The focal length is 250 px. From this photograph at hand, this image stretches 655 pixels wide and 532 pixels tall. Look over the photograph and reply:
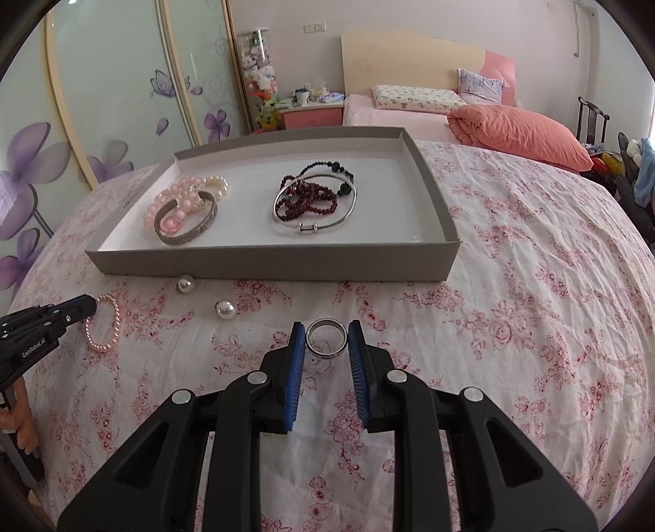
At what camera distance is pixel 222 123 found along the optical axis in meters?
1.550

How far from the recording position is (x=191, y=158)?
304mm

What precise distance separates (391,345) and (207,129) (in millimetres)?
1784

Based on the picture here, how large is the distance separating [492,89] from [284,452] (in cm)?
231.8

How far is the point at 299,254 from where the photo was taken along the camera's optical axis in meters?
0.141

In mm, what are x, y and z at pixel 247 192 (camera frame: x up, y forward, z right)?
(75, 244, -82)

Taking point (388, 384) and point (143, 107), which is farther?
point (143, 107)

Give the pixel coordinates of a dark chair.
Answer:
[592,118]

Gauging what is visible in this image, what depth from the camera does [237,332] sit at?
142mm

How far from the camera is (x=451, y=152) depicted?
0.931ft

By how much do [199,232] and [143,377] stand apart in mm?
133

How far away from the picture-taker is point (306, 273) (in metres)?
0.155

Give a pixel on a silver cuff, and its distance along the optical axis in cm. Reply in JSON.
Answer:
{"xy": [188, 226], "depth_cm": 21.8}

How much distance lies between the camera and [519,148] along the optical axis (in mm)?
729

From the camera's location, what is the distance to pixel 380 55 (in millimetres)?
1401

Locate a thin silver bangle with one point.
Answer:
(315, 204)

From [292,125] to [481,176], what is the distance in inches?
70.43

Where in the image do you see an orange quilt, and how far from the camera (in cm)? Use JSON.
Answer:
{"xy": [519, 127], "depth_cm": 70.7}

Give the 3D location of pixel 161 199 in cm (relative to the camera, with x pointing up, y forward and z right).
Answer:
(7.7, 23.9, -19.0)

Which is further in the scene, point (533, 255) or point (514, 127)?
point (514, 127)

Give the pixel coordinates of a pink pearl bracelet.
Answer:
(104, 323)

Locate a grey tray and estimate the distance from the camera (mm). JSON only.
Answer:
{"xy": [265, 269], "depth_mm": 155}

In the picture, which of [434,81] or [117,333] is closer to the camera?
[117,333]
